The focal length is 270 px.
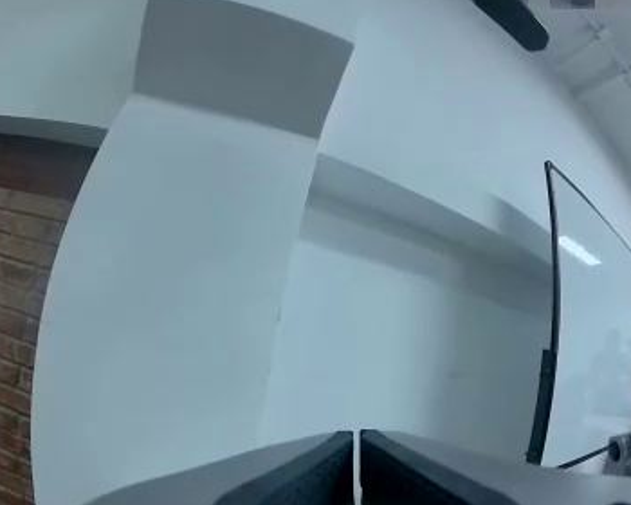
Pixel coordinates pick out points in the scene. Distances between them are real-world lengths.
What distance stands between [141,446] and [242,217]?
0.427m

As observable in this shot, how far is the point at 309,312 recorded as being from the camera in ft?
2.174

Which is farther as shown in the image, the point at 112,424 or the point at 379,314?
the point at 379,314

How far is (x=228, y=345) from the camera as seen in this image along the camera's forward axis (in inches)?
16.70

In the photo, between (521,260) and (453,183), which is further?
(521,260)

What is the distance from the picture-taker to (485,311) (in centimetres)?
80.2

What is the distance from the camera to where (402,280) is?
2.450 ft

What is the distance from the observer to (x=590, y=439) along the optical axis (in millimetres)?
449

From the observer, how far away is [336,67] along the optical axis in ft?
1.618

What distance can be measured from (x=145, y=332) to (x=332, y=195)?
1.795ft

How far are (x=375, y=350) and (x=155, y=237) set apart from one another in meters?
0.570

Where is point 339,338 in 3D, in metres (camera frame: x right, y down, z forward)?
(0.059, 0.217, 0.663)

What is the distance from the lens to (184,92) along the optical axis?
509 millimetres

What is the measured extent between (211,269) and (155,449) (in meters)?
0.318

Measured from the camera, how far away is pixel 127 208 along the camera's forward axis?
44.5 cm

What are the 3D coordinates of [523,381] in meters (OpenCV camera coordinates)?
(0.796, 0.475, 0.779)

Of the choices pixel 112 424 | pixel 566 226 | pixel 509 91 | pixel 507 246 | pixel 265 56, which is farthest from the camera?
pixel 509 91

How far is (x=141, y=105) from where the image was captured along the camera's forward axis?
19.65 inches

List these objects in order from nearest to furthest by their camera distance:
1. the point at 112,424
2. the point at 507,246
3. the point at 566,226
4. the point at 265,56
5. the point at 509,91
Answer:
the point at 112,424, the point at 265,56, the point at 566,226, the point at 507,246, the point at 509,91

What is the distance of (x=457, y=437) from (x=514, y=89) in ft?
4.879

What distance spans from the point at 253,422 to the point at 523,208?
39.36 inches

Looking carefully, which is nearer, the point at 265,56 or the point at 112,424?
the point at 112,424

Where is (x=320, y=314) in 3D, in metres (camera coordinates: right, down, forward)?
(0.009, 0.155, 0.667)
